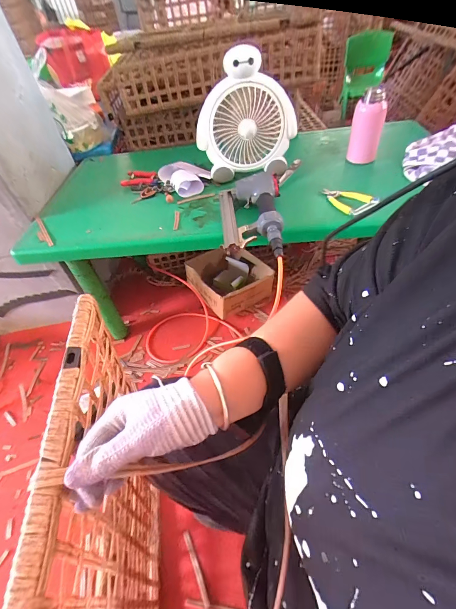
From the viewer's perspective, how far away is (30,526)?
0.715 ft

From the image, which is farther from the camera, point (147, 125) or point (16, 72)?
point (147, 125)

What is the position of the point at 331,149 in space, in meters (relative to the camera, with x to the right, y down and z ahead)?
(0.290, -0.434, 0.830)

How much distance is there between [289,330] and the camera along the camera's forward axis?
320 millimetres

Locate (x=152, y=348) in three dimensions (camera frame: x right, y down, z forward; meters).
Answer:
(-0.267, 0.154, 1.046)

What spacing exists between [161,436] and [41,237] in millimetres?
722

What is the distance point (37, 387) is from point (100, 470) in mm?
985

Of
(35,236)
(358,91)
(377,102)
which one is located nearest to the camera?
(377,102)

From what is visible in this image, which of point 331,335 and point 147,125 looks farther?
point 147,125

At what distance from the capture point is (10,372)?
1105mm

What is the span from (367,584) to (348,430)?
7.8 centimetres

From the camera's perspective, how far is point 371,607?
0.525 feet

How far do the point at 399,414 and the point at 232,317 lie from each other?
91.2cm

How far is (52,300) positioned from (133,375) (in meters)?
0.409

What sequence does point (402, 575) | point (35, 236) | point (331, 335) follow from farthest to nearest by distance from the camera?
1. point (35, 236)
2. point (331, 335)
3. point (402, 575)

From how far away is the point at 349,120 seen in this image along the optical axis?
4.683 feet

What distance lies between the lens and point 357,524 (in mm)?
175

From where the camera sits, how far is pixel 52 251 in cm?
72.6

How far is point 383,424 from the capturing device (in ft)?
0.584

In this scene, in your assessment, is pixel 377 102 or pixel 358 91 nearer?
pixel 377 102

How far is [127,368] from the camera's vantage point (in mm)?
1017

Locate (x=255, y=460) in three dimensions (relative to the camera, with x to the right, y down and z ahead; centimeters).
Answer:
(3.5, 19.8, 37.7)

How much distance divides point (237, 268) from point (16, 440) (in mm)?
923
